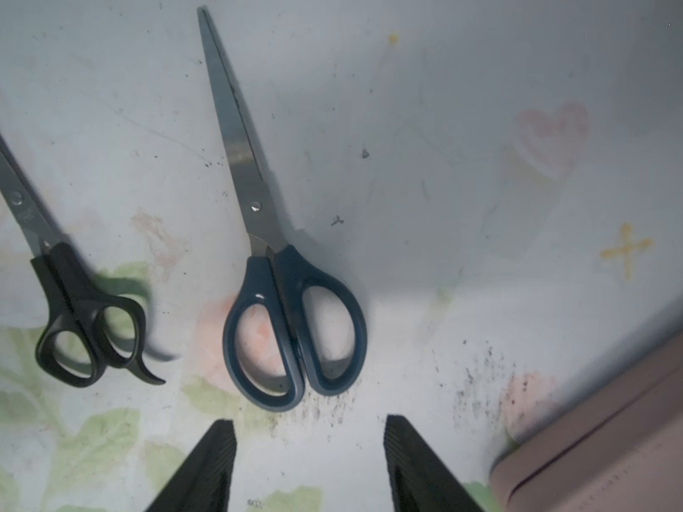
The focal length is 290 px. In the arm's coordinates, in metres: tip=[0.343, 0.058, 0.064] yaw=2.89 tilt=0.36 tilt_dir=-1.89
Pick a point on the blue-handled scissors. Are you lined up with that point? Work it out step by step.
Blue-handled scissors: pixel (278, 310)
Spot straight below the gripper: (299, 365)
Error right in the image ~ -0.010 m
Error up in the image ~ 0.025 m
Image right, in the arm's axes = (cos(yaw), sin(yaw)) = (cos(2.89), sin(2.89)) = (-0.969, 0.249)
Image up, in the arm's axes = (-sin(yaw), cos(yaw)) = (-0.249, -0.969)
Move = error right * image right + error up * image up = -0.010 * (-0.969, 0.249) + 0.025 * (-0.249, -0.969) = (0.003, -0.027) m
Target = tip + move = (0.343, 0.058) + (0.003, -0.027) = (0.346, 0.031) m
Distance to move = sqrt(0.003**2 + (-0.027)**2) = 0.027 m
Lined up (within 0.02 m)? 0.027 >= 0.02, so no
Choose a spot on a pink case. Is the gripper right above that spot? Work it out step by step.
Pink case: pixel (619, 421)
Spot straight below the gripper: (299, 365)
Error right in the image ~ 0.160 m
Error up in the image ~ -0.026 m
Image right, in the arm's axes = (cos(yaw), sin(yaw)) = (cos(2.89), sin(2.89)) = (-0.969, 0.249)
Image up, in the arm's axes = (-sin(yaw), cos(yaw)) = (-0.249, -0.969)
Move = error right * image right + error up * image up = 0.160 * (-0.969, 0.249) + (-0.026) * (-0.249, -0.969) = (-0.149, 0.065) m
Target = tip + move = (0.343, 0.058) + (-0.149, 0.065) = (0.194, 0.123) m
Distance to move = sqrt((-0.149)**2 + 0.065**2) = 0.163 m
Lined up (within 0.02 m)? 0.163 >= 0.02, so no
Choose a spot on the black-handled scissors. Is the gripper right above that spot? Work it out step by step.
Black-handled scissors: pixel (65, 283)
Spot straight below the gripper: (299, 365)
Error right in the image ~ -0.109 m
Error up in the image ~ 0.037 m
Image right, in the arm's axes = (cos(yaw), sin(yaw)) = (cos(2.89), sin(2.89)) = (-0.969, 0.249)
Image up, in the arm's axes = (-sin(yaw), cos(yaw)) = (-0.249, -0.969)
Move = error right * image right + error up * image up = -0.109 * (-0.969, 0.249) + 0.037 * (-0.249, -0.969) = (0.096, -0.063) m
Target = tip + move = (0.343, 0.058) + (0.096, -0.063) = (0.439, -0.005) m
Distance to move = sqrt(0.096**2 + (-0.063)**2) = 0.115 m
Lined up (within 0.02 m)? 0.115 >= 0.02, so no
